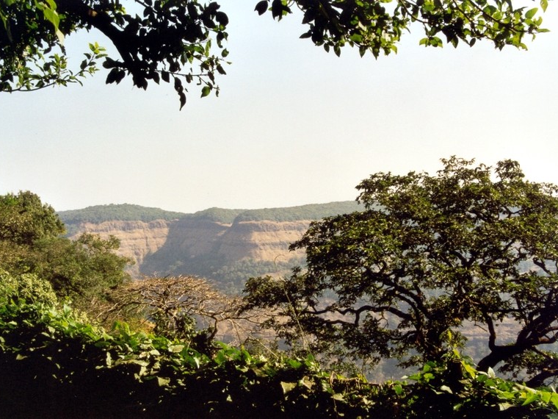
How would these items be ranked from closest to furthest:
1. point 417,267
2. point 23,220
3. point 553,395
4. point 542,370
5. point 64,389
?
point 553,395, point 64,389, point 417,267, point 542,370, point 23,220

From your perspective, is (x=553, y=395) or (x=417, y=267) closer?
(x=553, y=395)

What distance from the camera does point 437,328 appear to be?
10863 mm

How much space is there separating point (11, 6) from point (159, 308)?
659 centimetres

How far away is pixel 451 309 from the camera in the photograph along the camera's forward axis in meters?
10.5

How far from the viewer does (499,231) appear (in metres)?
11.2

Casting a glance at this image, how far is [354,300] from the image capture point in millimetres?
12266

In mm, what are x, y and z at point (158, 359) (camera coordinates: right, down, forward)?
(-1119, 1393, 3885)

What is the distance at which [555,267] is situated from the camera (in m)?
13.3

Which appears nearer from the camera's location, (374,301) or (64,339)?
(64,339)

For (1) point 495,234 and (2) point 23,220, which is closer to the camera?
(1) point 495,234

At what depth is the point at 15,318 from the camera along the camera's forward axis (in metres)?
5.58

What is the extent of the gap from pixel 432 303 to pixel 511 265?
9.14 ft

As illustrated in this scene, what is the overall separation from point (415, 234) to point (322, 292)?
3598 mm

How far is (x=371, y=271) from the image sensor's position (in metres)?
11.7

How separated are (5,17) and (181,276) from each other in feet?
28.9

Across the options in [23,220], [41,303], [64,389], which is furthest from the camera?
[23,220]

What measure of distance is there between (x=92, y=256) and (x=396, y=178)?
75.1 feet

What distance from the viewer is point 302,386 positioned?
3192mm

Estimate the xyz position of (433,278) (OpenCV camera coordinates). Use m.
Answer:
(4.13, 1.84, 11.24)

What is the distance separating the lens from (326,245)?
1149 centimetres

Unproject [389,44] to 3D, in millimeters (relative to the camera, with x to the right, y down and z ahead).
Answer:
(1396, -2083, 5314)

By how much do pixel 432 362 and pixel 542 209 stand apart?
11.9 m
